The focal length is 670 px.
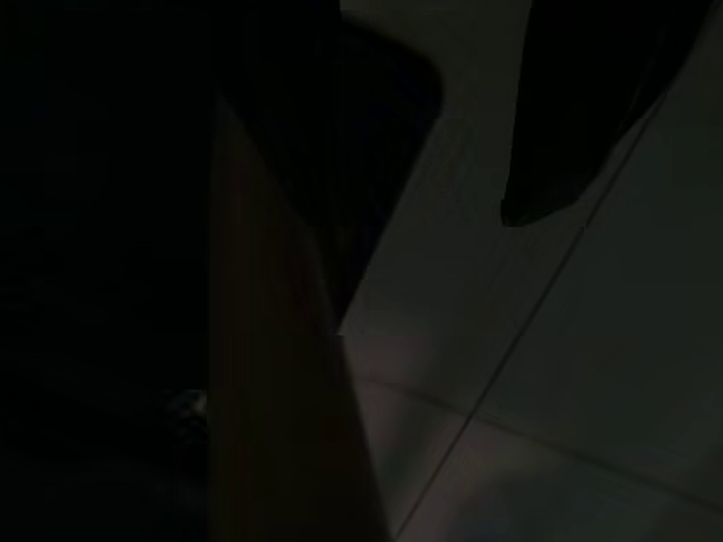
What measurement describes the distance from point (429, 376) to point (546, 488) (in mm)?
228

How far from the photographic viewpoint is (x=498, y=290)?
0.764 m

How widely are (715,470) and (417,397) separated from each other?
40.6 cm

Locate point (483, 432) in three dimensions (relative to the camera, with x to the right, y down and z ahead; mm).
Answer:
(150, 200, 828)

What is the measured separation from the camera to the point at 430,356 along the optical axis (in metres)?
0.792

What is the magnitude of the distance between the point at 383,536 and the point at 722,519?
0.963 meters

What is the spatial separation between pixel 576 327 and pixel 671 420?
0.187 meters

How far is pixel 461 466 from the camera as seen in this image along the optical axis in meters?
0.843

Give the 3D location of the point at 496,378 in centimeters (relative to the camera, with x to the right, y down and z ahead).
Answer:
(16.1, 12.8, 80.4)

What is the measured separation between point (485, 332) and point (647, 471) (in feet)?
0.983

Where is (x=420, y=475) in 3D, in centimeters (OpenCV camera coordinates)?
(7.4, 25.9, 84.6)

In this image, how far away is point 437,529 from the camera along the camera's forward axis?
87.5 cm

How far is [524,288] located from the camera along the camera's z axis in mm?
765

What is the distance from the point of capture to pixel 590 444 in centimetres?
83.5

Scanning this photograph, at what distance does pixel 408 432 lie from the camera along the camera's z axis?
82.6 centimetres

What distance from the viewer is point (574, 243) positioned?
74.6cm

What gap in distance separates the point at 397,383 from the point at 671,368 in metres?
0.332

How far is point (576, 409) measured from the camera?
0.819 m
